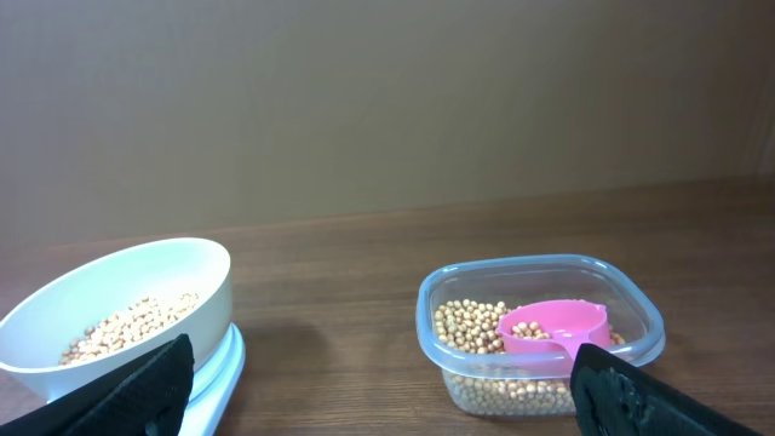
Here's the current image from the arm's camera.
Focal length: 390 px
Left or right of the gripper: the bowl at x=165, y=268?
Should be left.

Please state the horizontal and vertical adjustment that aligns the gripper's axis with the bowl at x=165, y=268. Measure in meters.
In gripper coordinates, pointing the fingers straight at the bowl at x=165, y=268 calls for a shift of 0.216 meters to the left and 0.133 meters down.

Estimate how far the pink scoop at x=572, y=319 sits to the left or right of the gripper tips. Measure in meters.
For the pink scoop at x=572, y=319: 0.145 meters to the right.

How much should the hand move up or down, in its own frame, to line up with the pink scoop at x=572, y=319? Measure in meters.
The up/down offset of the pink scoop at x=572, y=319 from the tool axis, in the tool frame, is 0.126 meters down.

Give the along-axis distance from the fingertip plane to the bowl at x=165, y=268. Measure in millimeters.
254 millimeters more.

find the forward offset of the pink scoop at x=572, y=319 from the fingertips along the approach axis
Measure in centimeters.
Estimated 17.1 centimeters.

